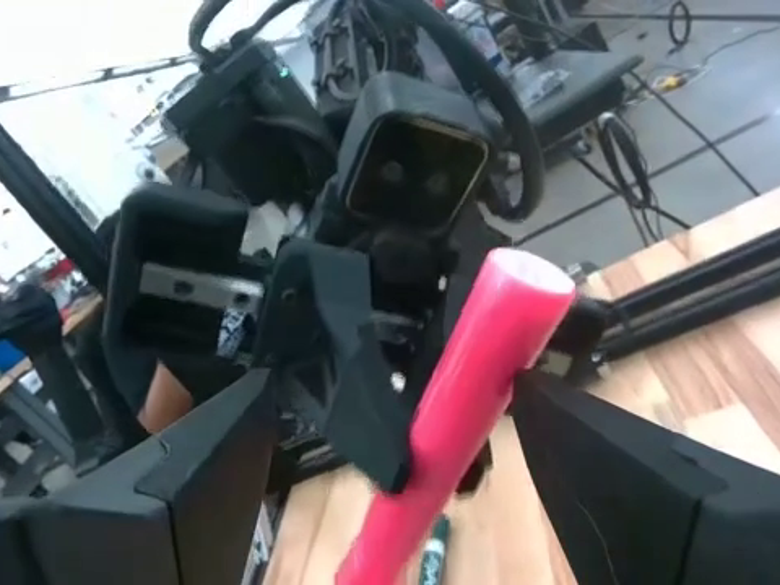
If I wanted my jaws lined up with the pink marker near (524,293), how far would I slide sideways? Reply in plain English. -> Seen from the wrist camera, the pink marker near (524,293) is offset from the fingertips by 0.024m right.
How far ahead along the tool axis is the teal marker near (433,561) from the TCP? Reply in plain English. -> The forward distance from the fingertips along the approach axis to the teal marker near (433,561) is 0.244m.
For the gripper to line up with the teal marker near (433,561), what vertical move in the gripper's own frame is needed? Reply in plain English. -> To line the gripper up with the teal marker near (433,561) in its own frame, it must move 0.315m down.
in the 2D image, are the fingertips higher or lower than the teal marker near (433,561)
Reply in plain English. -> The fingertips are higher in the 2D image.
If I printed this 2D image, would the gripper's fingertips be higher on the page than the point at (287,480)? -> Yes.
